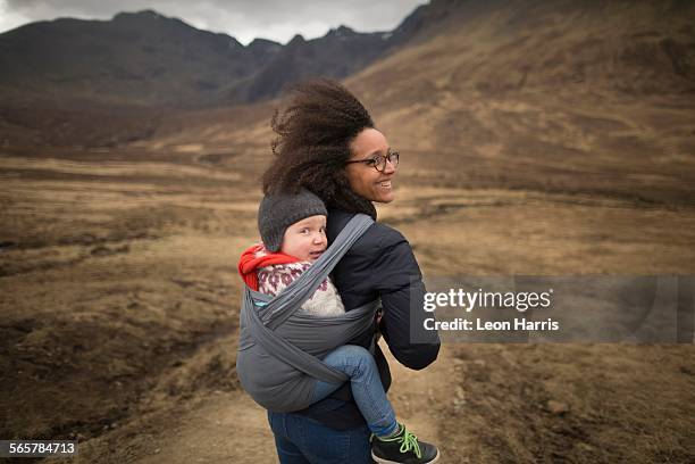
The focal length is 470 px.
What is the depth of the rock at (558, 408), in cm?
361.9
